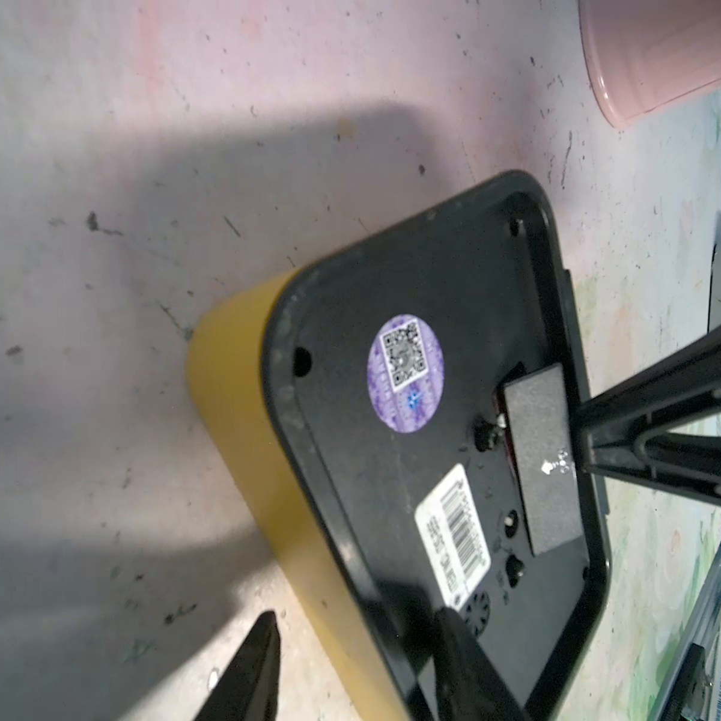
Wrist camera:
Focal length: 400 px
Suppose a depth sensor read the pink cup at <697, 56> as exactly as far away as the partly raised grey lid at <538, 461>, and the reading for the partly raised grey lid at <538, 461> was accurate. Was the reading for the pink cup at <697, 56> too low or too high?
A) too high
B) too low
B

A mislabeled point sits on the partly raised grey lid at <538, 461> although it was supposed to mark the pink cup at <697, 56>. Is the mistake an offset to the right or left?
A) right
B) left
B

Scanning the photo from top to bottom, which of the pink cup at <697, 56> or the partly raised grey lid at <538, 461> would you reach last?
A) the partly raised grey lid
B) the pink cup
A

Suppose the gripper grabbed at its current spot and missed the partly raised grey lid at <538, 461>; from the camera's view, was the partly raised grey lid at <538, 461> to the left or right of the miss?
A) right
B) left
A

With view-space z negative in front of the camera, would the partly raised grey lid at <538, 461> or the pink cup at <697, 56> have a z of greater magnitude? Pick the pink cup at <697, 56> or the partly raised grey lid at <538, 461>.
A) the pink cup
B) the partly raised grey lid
A

